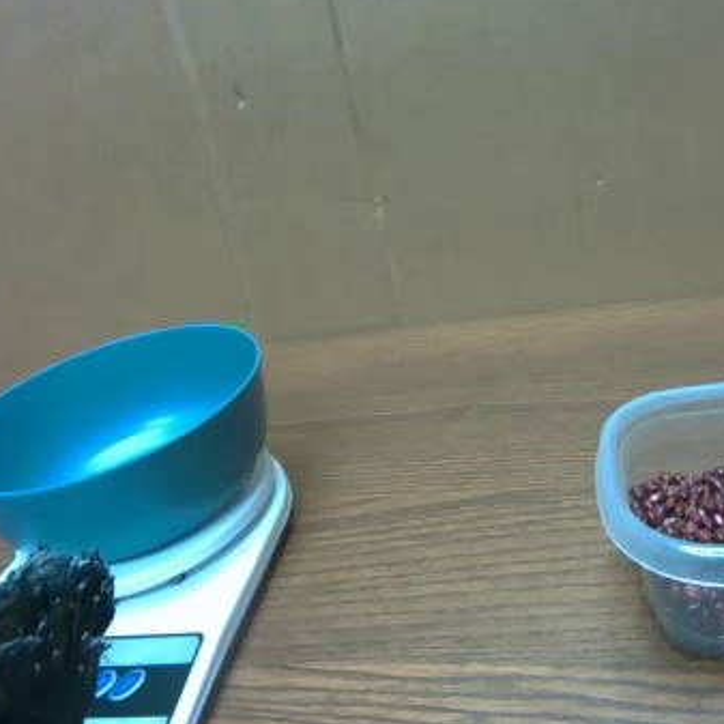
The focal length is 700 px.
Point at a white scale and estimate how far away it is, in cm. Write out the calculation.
Pixel: (185, 587)
Edges: (116, 563), (246, 620)
Size in the image = sqrt((246 - 116)^2 + (620 - 563)^2) = 142 px
True size ≈ 7.1 cm
Distance from the camera = focal length * true size / size in the image = 700 * 7.1 / 142 = 35.0 cm
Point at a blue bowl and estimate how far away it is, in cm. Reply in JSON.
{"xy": [80, 450], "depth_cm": 43.0}
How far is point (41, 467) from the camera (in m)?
0.409
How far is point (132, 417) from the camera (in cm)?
45.0
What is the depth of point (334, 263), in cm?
63.9
